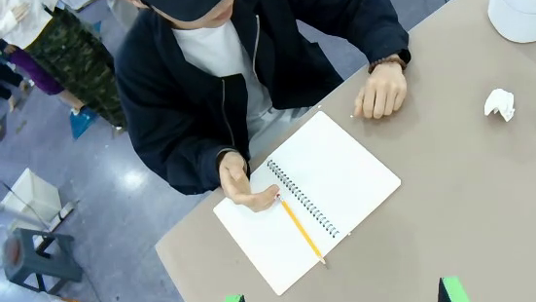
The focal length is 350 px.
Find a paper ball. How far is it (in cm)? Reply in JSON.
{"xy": [501, 102], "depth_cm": 55.4}
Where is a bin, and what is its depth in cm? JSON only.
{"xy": [524, 0], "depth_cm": 50.1}
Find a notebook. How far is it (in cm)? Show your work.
Pixel: (311, 199)
Opposite edges: (246, 255), (363, 146)
Size in pixels = sqrt((363 - 246)^2 + (255 - 146)^2) = 160 px
Physical size ≈ 28.0 cm
Distance from the camera = focal length * physical size / size in pixels = 350 * 28.0 / 160 = 61.2 cm
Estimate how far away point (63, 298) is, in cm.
156.0
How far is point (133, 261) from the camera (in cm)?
165.7
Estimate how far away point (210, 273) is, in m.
0.61
